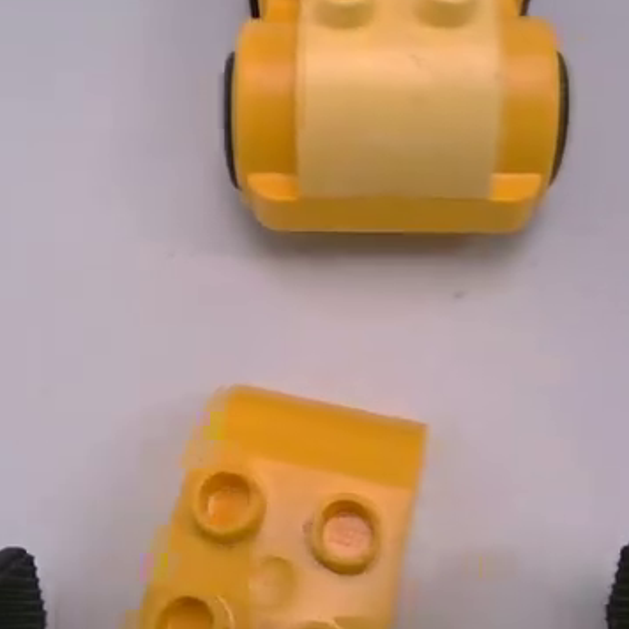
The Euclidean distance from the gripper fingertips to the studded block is 12 mm.
